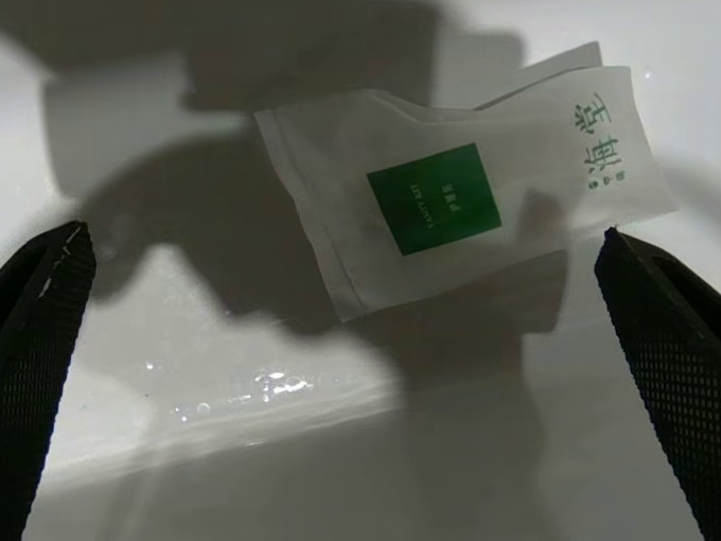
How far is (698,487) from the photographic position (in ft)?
0.316

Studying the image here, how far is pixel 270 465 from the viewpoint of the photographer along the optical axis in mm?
212

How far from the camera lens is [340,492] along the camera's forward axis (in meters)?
0.207

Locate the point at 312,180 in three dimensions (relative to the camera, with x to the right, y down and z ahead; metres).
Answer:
(-0.013, -0.024, 0.184)

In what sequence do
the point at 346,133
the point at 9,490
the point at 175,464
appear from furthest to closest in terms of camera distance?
the point at 175,464
the point at 346,133
the point at 9,490

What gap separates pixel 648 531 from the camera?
0.633 ft

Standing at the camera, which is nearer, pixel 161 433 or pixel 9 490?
pixel 9 490

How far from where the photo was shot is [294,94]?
0.593ft

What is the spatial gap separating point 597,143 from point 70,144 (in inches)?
5.26

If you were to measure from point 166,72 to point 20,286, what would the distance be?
9.4 centimetres

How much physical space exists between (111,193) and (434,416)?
4.61 inches

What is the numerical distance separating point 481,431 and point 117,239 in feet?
0.402

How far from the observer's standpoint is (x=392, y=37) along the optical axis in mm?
178

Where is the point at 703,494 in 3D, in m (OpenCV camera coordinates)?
(0.045, 0.030, 0.095)

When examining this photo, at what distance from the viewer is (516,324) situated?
216 millimetres

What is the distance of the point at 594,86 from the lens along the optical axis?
0.564 feet

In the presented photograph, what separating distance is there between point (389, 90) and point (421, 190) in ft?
0.095

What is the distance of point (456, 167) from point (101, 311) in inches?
4.24

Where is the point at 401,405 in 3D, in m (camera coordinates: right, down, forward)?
(0.013, 0.042, 0.220)

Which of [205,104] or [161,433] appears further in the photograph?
[161,433]

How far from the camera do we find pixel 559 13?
0.182 metres

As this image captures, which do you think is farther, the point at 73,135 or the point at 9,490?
the point at 73,135

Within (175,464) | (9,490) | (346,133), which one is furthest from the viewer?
(175,464)
